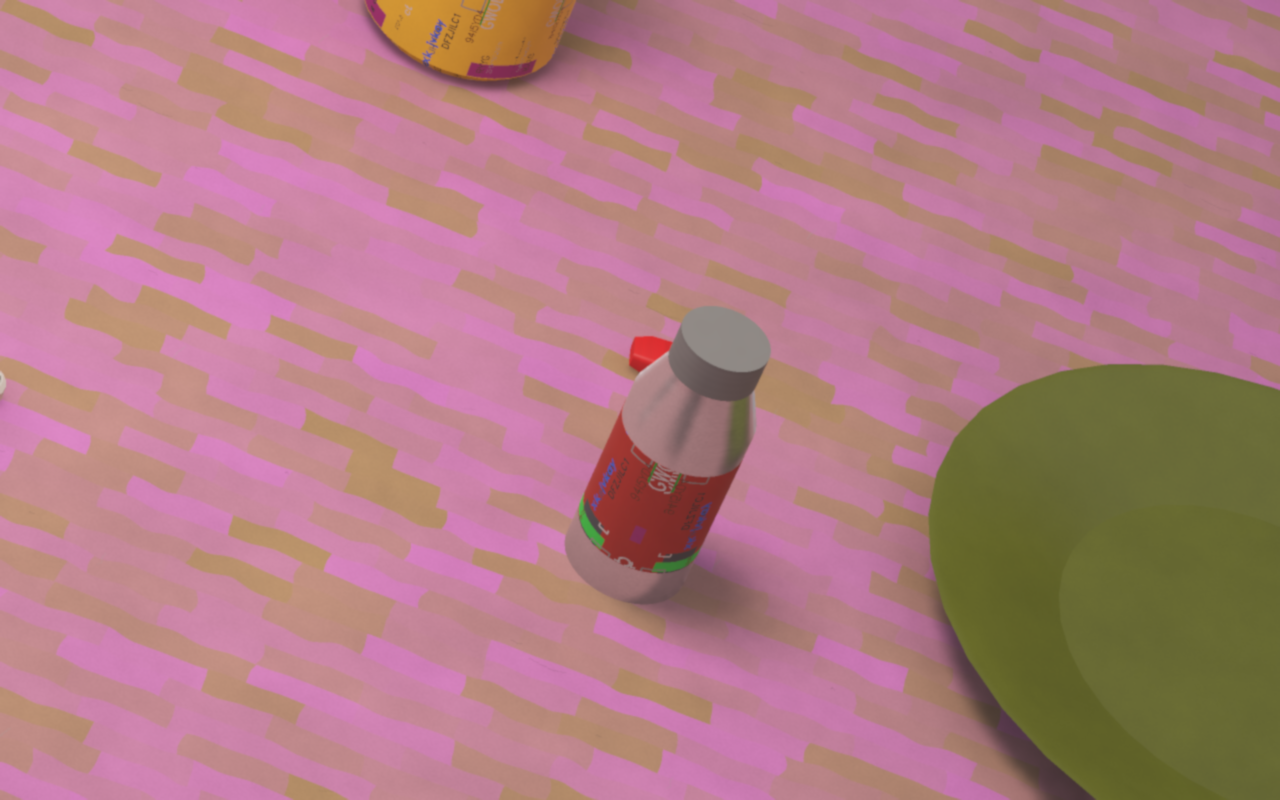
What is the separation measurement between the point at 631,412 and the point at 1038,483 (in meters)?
0.194

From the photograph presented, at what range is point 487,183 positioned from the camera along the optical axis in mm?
1600

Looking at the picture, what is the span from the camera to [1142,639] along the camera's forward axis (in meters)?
1.530

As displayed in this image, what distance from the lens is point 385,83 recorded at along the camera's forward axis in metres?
1.623

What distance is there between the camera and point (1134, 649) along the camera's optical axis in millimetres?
1525

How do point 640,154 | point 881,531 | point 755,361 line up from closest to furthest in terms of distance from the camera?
point 755,361 → point 881,531 → point 640,154

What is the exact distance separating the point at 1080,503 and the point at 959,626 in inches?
4.28

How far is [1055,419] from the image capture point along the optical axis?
158.1 cm

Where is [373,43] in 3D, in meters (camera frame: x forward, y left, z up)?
(1.638, 0.097, 0.130)

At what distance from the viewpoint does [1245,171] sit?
176.1 cm

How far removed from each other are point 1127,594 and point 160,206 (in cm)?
35.8

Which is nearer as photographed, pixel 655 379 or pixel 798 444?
pixel 655 379

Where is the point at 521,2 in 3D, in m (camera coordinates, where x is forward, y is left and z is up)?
(1.612, 0.043, 0.143)

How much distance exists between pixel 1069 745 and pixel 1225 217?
0.341m

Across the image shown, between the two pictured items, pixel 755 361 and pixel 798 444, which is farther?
pixel 798 444

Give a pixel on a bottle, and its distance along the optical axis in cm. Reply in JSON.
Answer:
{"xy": [670, 459], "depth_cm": 142.4}

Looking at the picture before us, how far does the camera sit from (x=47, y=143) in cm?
153.7

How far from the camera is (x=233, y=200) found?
1547 millimetres
